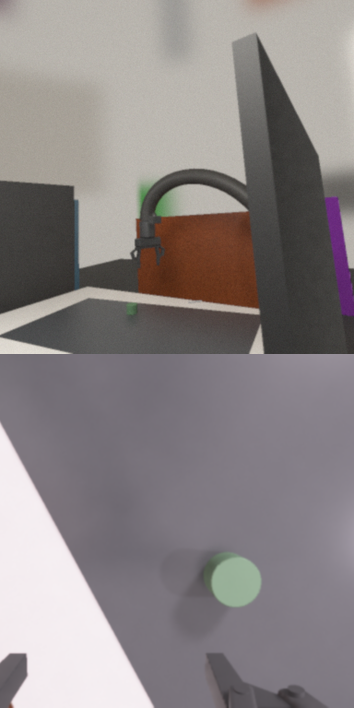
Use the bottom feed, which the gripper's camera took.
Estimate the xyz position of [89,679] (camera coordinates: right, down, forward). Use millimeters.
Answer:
(-61, 103, 258)

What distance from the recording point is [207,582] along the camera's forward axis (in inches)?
9.82

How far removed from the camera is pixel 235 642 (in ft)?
0.876

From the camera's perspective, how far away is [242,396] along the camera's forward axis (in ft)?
0.837

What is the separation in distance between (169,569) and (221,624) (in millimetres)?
52

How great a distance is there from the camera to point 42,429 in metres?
0.242

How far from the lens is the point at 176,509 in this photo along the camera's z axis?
25.6 cm

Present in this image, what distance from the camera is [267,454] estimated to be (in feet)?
0.853

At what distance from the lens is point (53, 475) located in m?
0.245

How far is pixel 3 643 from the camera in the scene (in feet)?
0.819

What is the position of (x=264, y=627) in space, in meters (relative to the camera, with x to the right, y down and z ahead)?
(0.061, 0.067, 0.269)

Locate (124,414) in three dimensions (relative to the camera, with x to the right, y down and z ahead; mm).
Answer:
(-35, -77, 247)

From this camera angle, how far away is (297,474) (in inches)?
10.36

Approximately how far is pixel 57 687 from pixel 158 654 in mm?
74
